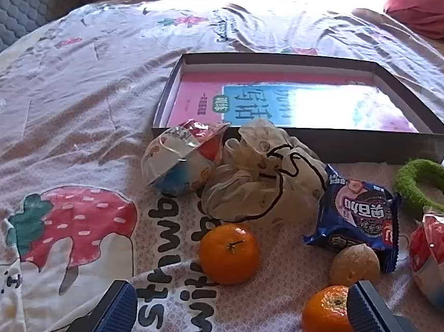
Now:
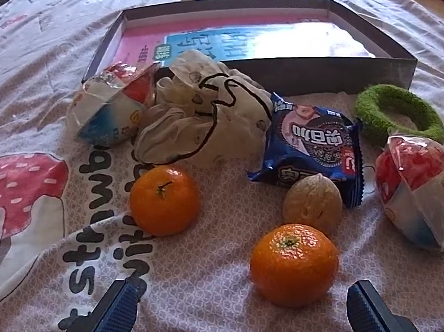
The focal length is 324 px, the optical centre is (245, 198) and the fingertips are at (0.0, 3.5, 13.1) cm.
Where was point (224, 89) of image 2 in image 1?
[289, 160]
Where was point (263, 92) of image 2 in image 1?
[320, 163]
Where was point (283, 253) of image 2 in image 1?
[333, 310]
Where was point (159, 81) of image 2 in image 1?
[227, 142]
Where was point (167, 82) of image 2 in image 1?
[235, 144]
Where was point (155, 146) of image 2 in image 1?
[222, 203]
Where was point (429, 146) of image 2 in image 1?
out of view
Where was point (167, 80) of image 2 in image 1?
[235, 141]
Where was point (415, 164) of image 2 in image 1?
[443, 241]
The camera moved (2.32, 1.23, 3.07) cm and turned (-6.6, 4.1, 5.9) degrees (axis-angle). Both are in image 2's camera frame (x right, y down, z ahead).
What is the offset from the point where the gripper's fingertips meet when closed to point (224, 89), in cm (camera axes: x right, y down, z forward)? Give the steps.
In image 1: (289, 160)
Lens distortion: small
With the camera's turn undone = (289, 160) rotated by (6.6, -4.1, -5.9) degrees = (260, 119)
Shift in x = 260 - 224 = 36 px
Pixels from centre = 260 - 245 = 15 px
Depth = (focal length * move right - pixels from centre * move ahead) / shift = (324 * 2.32 - 15 * 3.07) / 36 = (751.68 - 46.05) / 36 = 705.63 / 36 = 19.6 cm
Right of the camera ~ -1.3 cm
Down from the camera ~ -6.9 cm
Offset = (right, down, depth) - fingertips = (-1.3, -6.9, 19.6) - (0.0, 3.5, 13.1) = (-1.3, -10.4, 6.5) cm
Between the fingers? no
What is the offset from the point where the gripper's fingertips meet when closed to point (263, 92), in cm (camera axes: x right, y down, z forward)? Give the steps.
In image 1: (320, 163)
Lens distortion: small
With the camera's turn undone = (320, 163) rotated by (6.6, -4.1, -5.9) degrees = (291, 119)
Shift in x = 291 - 263 = 28 px
Pixels from centre = 291 - 245 = 46 px
Depth = (focal length * move right - pixels from centre * move ahead) / shift = (324 * 2.32 - 46 * 3.07) / 28 = (751.68 - 141.22) / 28 = 610.46 / 28 = 21.8 cm
Right of the camera ~ 1.3 cm
Down from the camera ~ -7.5 cm
Offset = (right, down, depth) - fingertips = (1.3, -7.5, 21.8) - (0.0, 3.5, 13.1) = (1.3, -11.0, 8.7) cm
Between the fingers? no
